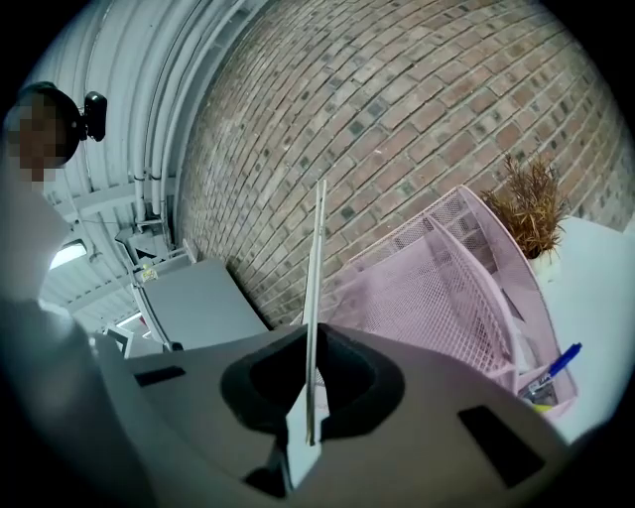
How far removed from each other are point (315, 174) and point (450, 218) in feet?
1.409

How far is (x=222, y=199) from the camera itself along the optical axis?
77.1cm

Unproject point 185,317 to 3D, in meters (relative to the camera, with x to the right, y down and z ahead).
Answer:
(-0.658, 0.326, 0.568)

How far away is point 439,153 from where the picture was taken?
10.96 inches

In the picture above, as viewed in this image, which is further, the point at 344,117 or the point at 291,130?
the point at 291,130

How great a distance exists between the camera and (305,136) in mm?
434

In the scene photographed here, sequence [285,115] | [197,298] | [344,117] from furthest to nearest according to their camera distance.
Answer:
1. [197,298]
2. [285,115]
3. [344,117]

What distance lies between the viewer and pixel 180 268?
3.803 feet

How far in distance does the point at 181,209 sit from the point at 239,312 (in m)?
1.361

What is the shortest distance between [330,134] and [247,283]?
908mm

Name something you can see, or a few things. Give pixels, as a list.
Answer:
- notebook (316, 289)
- blue pen (563, 362)

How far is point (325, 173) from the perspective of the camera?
0.448 metres

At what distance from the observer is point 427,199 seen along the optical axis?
33.5 centimetres

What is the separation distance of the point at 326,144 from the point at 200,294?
36.07 inches

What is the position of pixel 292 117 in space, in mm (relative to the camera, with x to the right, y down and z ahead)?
(-90, -487, 427)

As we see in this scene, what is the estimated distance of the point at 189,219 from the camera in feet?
3.814

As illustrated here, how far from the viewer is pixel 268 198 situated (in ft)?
1.965

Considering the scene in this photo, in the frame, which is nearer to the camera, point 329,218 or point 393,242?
point 393,242
